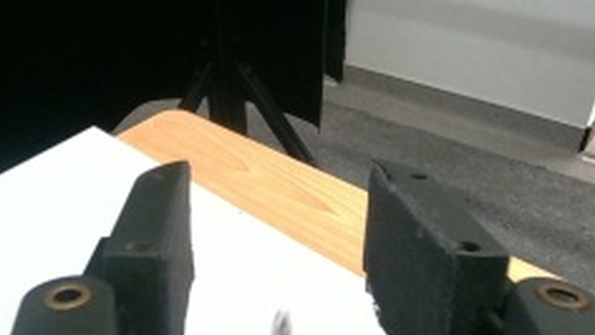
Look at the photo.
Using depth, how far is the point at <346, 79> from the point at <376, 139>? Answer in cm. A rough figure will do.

37 cm

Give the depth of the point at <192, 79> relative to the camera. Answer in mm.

1408 mm

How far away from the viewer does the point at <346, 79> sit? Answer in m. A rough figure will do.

1.99 m

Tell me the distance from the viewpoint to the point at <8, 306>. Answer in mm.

337 mm

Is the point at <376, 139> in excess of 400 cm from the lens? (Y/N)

N

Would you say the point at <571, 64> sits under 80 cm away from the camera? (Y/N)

N

